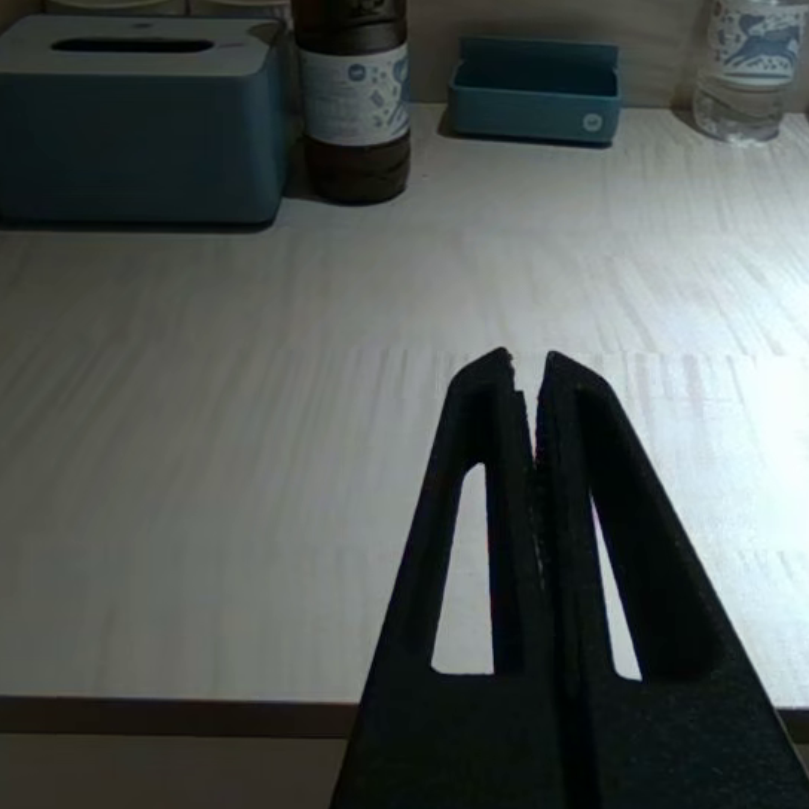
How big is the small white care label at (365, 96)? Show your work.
Real span: about 5.8 cm
Opposite edges: (303, 98), (404, 95)
Span in pixels = sqrt((404 - 303)^2 + (98 - 95)^2) = 101 px
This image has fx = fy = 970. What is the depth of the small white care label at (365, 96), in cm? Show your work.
Distance from the camera = focal length * real span / span in pixels = 970 * 5.8 / 101 = 55.7 cm
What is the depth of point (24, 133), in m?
0.519
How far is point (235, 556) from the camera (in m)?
0.358
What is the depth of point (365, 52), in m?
0.532
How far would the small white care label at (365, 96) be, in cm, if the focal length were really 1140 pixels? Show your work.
Distance from the camera = focal length * real span / span in pixels = 1140 * 5.8 / 101 = 65.5 cm
